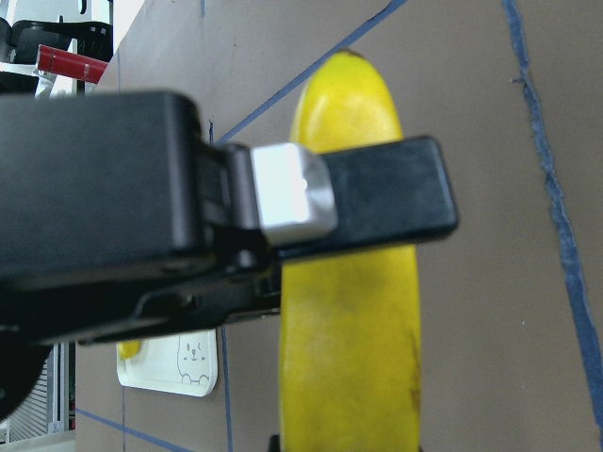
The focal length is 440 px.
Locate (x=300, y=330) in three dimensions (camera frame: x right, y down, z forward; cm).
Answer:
(-0.1, 2.6, 10.8)

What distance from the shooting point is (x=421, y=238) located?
8.2cm

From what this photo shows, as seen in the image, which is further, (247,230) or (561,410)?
(561,410)

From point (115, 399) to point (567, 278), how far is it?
847 mm

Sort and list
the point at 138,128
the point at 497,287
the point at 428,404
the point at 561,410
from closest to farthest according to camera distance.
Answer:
the point at 138,128
the point at 561,410
the point at 497,287
the point at 428,404

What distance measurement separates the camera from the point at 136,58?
86.9cm

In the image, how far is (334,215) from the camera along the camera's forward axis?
0.081 meters

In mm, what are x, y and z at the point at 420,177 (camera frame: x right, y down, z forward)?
(22, -9, 83)

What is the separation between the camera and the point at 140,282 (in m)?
0.079

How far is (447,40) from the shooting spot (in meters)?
0.310

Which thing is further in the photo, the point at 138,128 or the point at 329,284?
the point at 329,284

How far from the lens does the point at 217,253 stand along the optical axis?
0.072 metres

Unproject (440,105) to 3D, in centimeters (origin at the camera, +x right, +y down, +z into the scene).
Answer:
(9.8, -8.5, 31.1)

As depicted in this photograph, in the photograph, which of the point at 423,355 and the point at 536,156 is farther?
the point at 423,355

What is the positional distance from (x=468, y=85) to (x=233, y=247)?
27.2 centimetres

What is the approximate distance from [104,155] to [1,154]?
0.046 feet

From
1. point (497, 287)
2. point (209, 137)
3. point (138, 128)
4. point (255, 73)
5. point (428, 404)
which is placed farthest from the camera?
point (209, 137)

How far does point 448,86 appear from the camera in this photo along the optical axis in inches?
12.06

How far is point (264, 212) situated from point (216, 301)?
57mm

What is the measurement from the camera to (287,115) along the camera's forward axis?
0.455 metres

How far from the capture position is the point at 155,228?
6.0 centimetres

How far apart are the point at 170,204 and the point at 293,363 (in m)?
0.061

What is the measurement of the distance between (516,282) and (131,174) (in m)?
0.256
